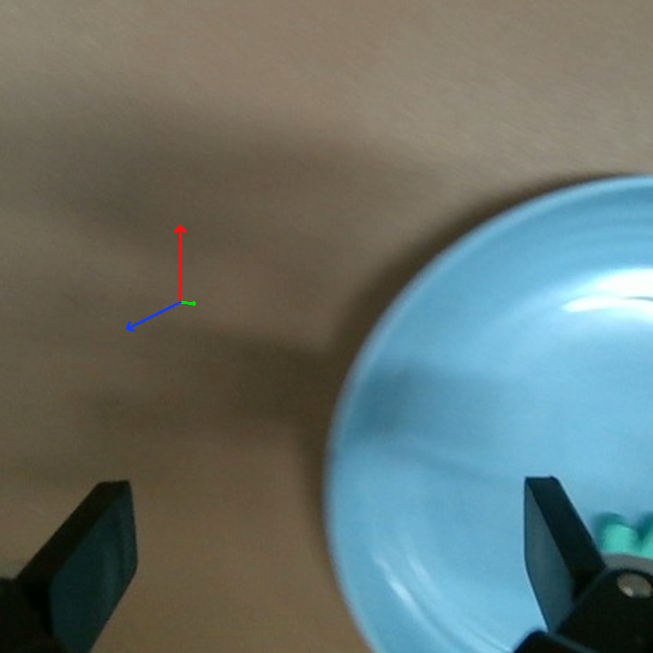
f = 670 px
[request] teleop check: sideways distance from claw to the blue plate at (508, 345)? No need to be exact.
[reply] 5 cm right.
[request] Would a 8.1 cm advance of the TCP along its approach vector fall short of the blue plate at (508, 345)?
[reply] No.
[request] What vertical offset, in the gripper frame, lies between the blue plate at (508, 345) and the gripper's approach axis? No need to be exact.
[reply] 2 cm up.
